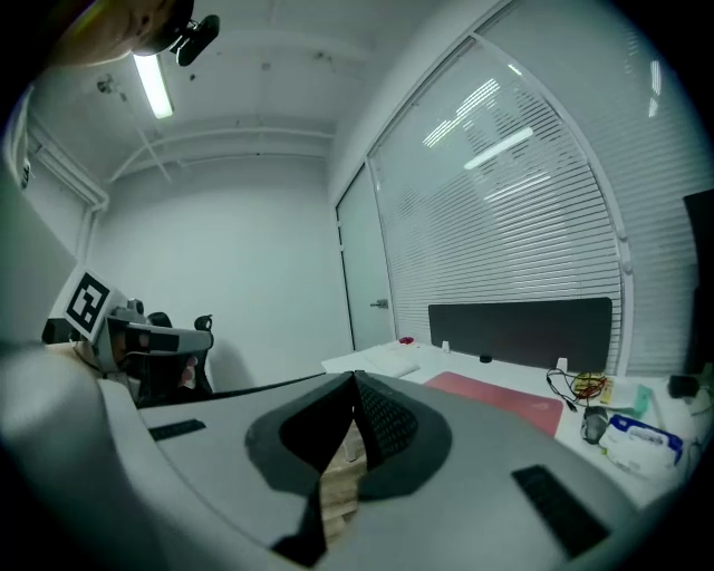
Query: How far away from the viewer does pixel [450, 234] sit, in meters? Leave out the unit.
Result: 0.75
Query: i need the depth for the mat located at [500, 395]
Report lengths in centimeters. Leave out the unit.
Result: 35
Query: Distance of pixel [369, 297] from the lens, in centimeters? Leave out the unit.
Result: 156
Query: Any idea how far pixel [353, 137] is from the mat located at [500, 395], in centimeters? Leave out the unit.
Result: 225
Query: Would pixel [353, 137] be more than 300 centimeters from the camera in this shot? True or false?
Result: false
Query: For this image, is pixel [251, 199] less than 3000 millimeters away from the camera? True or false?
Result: true
